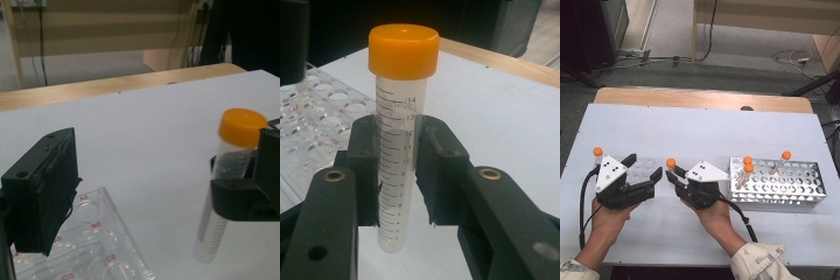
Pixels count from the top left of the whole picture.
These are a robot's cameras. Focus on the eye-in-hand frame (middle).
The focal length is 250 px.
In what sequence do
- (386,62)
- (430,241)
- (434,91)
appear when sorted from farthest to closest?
1. (434,91)
2. (430,241)
3. (386,62)

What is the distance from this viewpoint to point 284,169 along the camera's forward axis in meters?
0.230

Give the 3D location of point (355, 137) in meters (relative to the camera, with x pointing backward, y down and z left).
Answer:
(-0.080, -0.001, 0.021)

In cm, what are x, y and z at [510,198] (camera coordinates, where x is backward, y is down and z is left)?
(-6.6, 1.4, -2.2)

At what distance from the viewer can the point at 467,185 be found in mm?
77

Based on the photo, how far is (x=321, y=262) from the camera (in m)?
0.042

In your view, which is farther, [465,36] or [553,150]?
[465,36]

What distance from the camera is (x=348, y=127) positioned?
0.177 metres

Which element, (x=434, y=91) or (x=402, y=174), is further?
(x=434, y=91)

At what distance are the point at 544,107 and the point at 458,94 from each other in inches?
4.00

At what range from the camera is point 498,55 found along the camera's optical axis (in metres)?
0.489

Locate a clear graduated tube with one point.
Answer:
(400, 145)

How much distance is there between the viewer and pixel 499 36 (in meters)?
1.512

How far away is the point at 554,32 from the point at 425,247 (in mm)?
2906

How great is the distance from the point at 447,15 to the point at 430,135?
1367 millimetres

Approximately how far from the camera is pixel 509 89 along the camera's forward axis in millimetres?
362

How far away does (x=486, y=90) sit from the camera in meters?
0.357

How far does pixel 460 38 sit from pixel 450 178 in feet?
4.714
